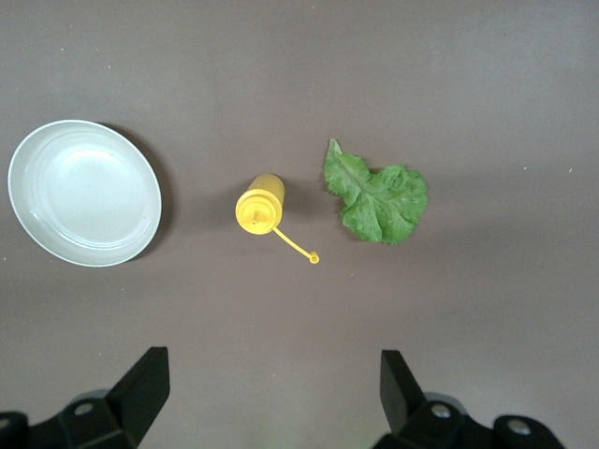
**Question:** Give an estimate of the distance between the lettuce leaf seen at <379, 196> and the spot at pixel <125, 335>. Report lengths in centimetres. Format: JSON
**Answer:** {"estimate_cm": 44.1}

**Question:** Give an estimate of the distance between the spot at pixel <24, 19> and the spot at pixel <472, 155>. Report lengths in centimetres. Format: JSON
**Answer:** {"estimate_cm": 59.5}

**Question:** Give an estimate of the distance between the spot at pixel <574, 239> and the spot at pixel <345, 74>. Report lengths in centimetres. Format: JSON
**Answer:** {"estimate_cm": 41.5}

**Question:** Give an estimate of the distance between the spot at pixel <553, 181> and the spot at pixel <372, 266>. Report lengths in centimetres. Format: JSON
**Answer:** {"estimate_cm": 28.2}

**Question:** Please tell me the depth of the lettuce leaf seen at <379, 196> as seen from the camera. Report lengths in centimetres. Format: JSON
**Answer:** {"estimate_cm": 49.9}

**Question:** So how far away from us is the spot at pixel <125, 335> in this picture? Report lengths in centimetres. Format: JSON
**Answer:** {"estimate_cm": 56.3}

**Question:** Can you tell how far the spot at pixel <553, 181> is from the camera? Report lengths in centimetres. Format: JSON
**Answer:** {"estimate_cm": 50.7}

